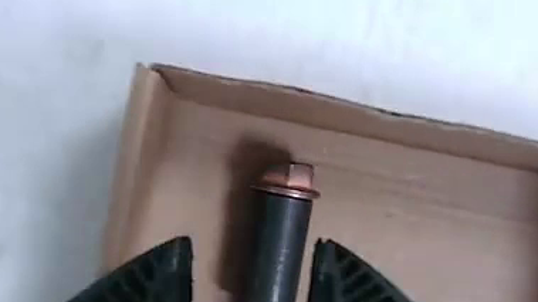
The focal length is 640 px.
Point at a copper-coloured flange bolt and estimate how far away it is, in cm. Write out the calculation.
Pixel: (286, 189)
Edges: (245, 288), (295, 294)
Apparent size = √((295 − 245)² + (294 − 288)²) = 50 px
Actual size ≈ 1.4 cm
Distance = focal length × actual size ÷ apparent size = 640 × 1.4 ÷ 50 = 17.9 cm
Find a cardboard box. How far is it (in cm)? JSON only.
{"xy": [531, 248], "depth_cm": 19.5}
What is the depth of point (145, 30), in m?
0.19
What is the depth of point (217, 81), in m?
0.14
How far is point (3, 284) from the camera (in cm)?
19.1
